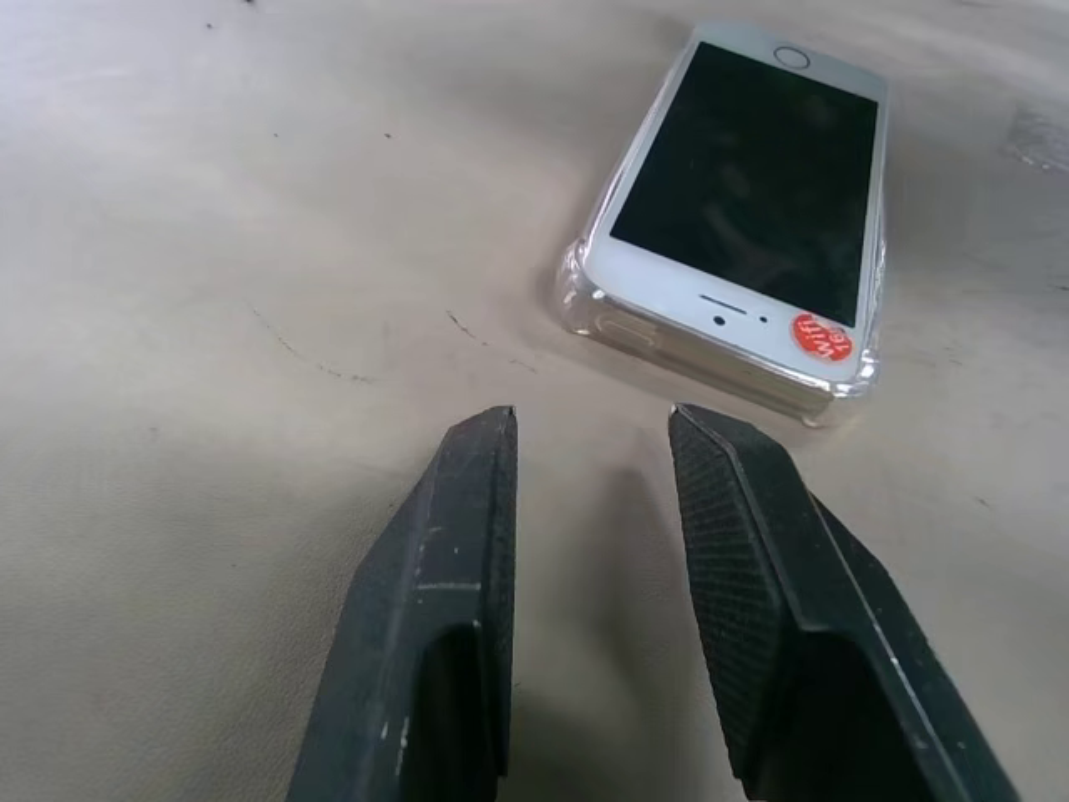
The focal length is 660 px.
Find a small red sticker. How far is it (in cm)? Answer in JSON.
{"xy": [815, 335], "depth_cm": 11.9}
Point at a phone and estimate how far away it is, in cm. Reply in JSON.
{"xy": [745, 189], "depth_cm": 14.0}
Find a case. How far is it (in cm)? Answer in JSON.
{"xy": [590, 299], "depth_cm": 11.7}
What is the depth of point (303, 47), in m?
0.16
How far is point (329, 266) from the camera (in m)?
0.12
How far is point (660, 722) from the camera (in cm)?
8.7
